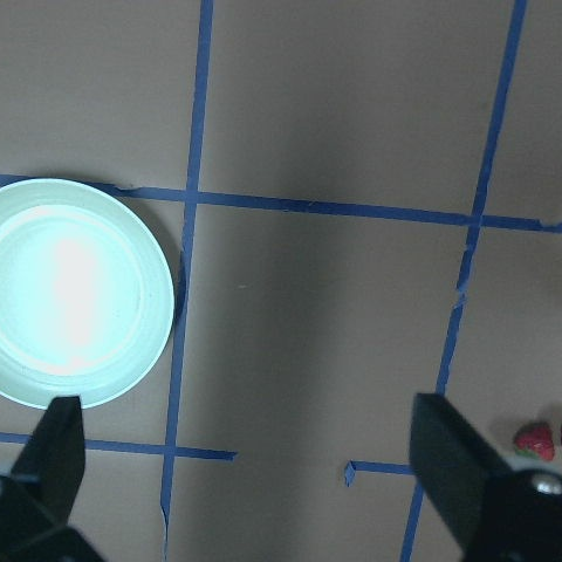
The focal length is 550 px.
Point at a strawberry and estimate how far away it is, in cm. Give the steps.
Location: (533, 439)
Edges: (530, 424), (535, 458)
Size in the image = sqrt((535 - 530)^2 + (458 - 424)^2) = 34 px
Actual size: about 2.9 cm
Depth = focal length * actual size / size in the image = 550 * 2.9 / 34 = 46.9 cm
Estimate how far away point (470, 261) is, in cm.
46.3
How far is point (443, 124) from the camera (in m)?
0.438
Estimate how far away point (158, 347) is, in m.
0.460
